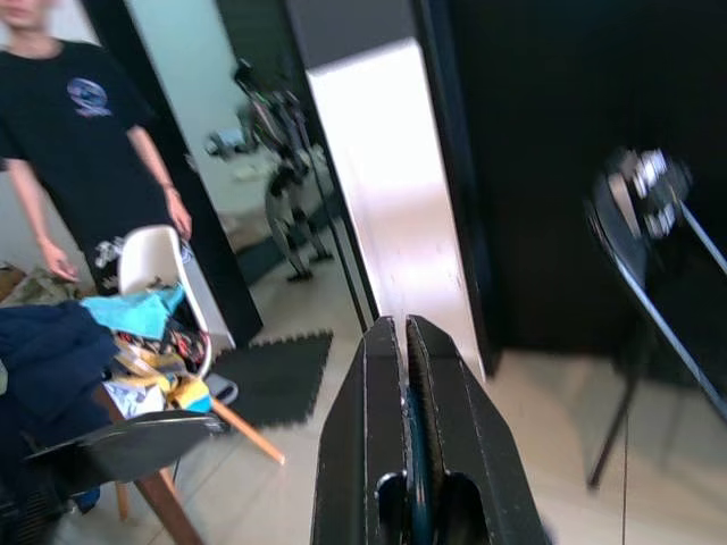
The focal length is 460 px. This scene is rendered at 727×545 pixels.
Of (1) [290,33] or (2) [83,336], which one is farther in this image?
(1) [290,33]

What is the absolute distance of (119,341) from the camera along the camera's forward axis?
94.6cm

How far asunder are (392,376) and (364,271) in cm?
132.7

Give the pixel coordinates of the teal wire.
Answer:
(415, 455)

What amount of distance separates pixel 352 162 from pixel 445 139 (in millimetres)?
280

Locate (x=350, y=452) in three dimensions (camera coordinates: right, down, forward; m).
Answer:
(-0.002, 0.028, 0.067)

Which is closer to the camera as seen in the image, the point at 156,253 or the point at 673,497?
the point at 673,497

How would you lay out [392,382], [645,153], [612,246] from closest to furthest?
[392,382] < [612,246] < [645,153]

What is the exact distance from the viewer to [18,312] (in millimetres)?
826

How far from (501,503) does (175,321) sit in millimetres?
1104

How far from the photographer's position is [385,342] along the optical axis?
9.0 cm

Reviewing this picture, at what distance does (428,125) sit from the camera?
1120 millimetres

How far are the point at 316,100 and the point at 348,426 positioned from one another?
1.26 meters

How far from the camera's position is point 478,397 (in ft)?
0.27

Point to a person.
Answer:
[80,114]

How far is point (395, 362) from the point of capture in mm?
84

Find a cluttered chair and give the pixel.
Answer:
(149, 342)

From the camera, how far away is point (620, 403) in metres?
0.86

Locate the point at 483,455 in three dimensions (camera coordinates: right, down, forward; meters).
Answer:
(0.019, 0.030, 0.071)

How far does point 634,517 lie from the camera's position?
0.91 meters
